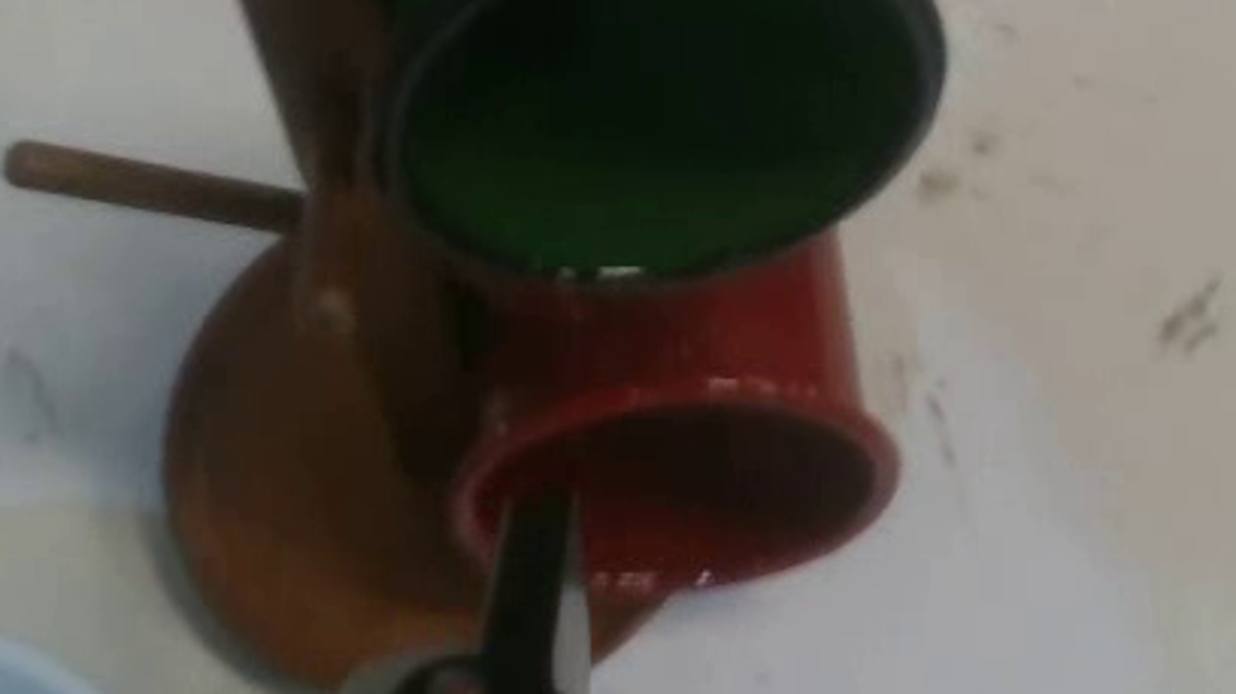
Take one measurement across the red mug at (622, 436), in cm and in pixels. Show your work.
Actual size: about 8.4 cm
Opposite edges: (460, 467), (859, 392)
Size in the image = sqrt((859 - 460)^2 + (467 - 392)^2) = 406 px
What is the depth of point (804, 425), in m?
0.418
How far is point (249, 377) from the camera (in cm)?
48.7
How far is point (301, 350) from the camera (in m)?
0.491
